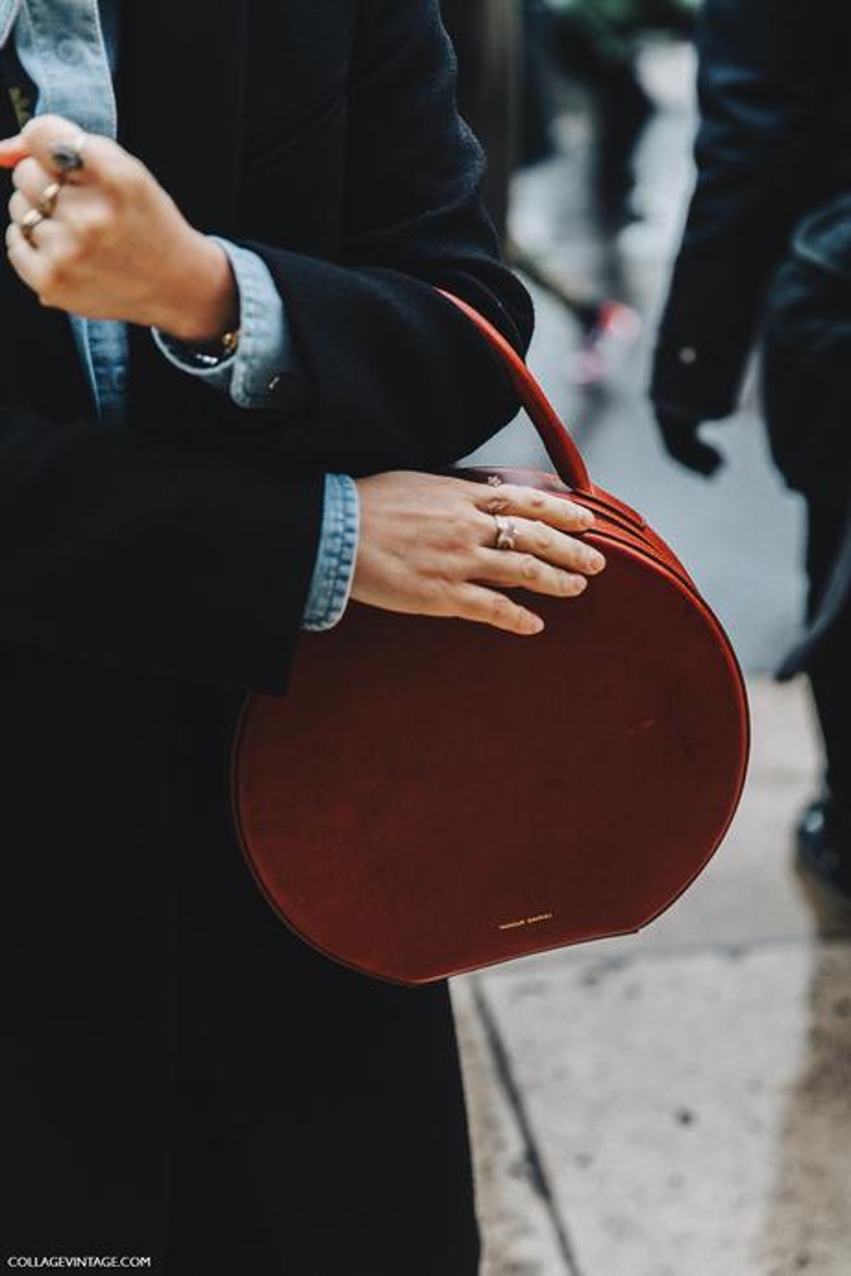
the point at (548, 864) distance to camera:
1.6 m
camera range to the point at (280, 651):
1.5 m
spatial distance the light blue chambray shirt cuff seen at (254, 337) to the bag handle seen at (533, 404):
0.2 m
